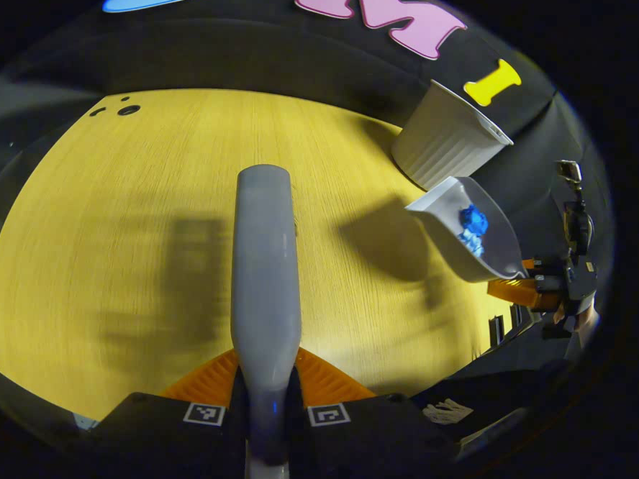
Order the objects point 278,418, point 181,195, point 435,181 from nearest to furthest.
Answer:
point 278,418 → point 181,195 → point 435,181

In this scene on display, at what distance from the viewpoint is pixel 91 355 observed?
0.099 meters

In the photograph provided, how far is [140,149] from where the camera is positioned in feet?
0.719

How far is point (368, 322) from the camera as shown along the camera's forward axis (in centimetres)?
23.4

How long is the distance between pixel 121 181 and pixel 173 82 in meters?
0.336

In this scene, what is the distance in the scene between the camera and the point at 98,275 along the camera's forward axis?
0.138 m

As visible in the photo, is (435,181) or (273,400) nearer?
(273,400)

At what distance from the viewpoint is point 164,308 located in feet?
0.514

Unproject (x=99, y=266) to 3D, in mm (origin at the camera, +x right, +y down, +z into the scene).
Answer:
(-204, 29, 142)

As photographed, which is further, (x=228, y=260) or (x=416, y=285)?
(x=416, y=285)

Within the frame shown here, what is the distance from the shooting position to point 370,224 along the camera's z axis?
307mm

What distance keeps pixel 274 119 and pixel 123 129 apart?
0.263 meters

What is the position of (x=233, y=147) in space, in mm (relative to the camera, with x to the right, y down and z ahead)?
(-114, -149, 282)

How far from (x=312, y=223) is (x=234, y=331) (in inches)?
7.55

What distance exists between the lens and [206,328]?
0.166 metres

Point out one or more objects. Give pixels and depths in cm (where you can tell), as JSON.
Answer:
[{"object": "grey broom", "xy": [263, 268], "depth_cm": 10.5}, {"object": "raised dustpan", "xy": [467, 232]}, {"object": "yellow wooden table", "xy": [111, 218], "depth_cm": 16.7}, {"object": "bin", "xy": [445, 147]}]

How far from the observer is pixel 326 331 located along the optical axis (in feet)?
0.691

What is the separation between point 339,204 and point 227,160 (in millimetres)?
160
